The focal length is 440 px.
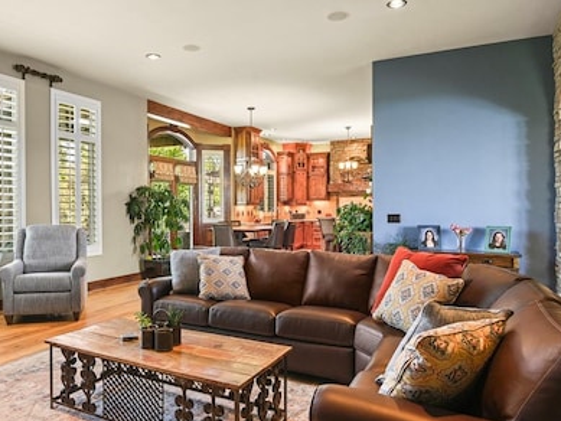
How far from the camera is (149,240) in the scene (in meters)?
7.30

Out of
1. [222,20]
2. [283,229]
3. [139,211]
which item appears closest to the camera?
[222,20]

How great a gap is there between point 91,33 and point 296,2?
7.26ft

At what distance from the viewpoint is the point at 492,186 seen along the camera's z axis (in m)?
5.34

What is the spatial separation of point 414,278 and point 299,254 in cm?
114

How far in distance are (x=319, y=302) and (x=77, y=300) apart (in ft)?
8.91

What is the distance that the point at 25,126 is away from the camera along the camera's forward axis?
17.1 feet

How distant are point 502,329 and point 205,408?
1.40 m

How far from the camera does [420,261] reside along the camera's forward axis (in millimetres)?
3127

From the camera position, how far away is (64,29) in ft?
14.4

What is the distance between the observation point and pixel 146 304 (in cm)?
371

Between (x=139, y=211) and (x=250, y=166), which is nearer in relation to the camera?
(x=139, y=211)

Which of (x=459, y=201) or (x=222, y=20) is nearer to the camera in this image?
(x=222, y=20)

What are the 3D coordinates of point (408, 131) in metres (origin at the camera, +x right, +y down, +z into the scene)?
(1.55, -0.96, 5.67)

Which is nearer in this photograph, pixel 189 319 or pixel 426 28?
pixel 189 319

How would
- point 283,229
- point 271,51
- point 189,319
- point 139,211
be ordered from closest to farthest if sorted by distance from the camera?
point 189,319
point 271,51
point 139,211
point 283,229

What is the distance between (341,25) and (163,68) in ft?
8.05

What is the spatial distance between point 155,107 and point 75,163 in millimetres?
2081

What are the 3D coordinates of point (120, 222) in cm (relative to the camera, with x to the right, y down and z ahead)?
(-257, 20, 673)

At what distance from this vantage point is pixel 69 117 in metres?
5.86

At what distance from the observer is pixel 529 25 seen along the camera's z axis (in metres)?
4.86

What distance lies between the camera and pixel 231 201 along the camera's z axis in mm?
9722

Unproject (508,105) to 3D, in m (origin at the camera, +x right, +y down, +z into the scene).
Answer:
(2.51, -1.16, 5.28)
